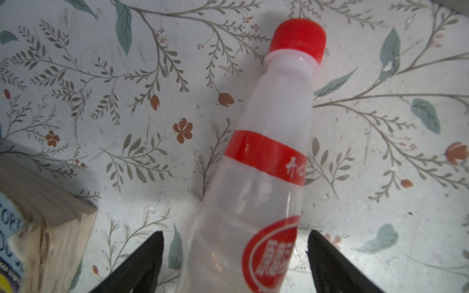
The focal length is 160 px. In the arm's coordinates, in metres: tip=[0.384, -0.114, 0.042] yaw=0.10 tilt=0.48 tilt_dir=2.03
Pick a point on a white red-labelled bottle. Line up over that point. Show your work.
White red-labelled bottle: at (245, 228)
Where the gripper would land: (233, 241)
Offset right in the image ≈ 0.009 m
Offset up in the image ≈ 0.018 m
Image right, in the arm's axes = (cos(yaw), sin(yaw)) = (cos(0.10), sin(0.10)) = (0.995, 0.100)
Image up, in the arm's axes = (-sin(yaw), cos(yaw)) = (-0.100, 0.995)
Move = offset right · image right + offset up · image up = 0.009 · (0.995, 0.100) + 0.018 · (-0.100, 0.995) = (0.007, 0.019) m
New position = tip + move = (0.384, -0.114) + (0.007, 0.019) = (0.391, -0.095) m
Distance to move = √(0.007² + 0.019²) = 0.02025 m
Lined up to begin with (within 0.02 m)? 0.02025 ≥ 0.02, so no
